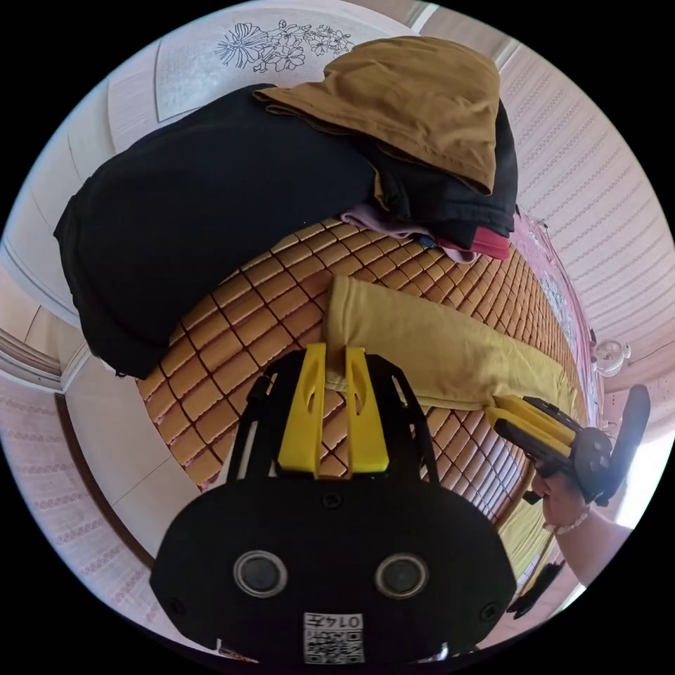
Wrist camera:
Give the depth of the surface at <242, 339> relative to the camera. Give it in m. 0.161 m
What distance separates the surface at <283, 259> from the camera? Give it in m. 0.192 m
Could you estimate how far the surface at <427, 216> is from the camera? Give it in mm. 162 mm
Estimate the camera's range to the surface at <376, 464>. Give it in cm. 6.0 cm
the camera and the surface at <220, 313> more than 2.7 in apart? yes
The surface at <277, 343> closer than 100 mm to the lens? no
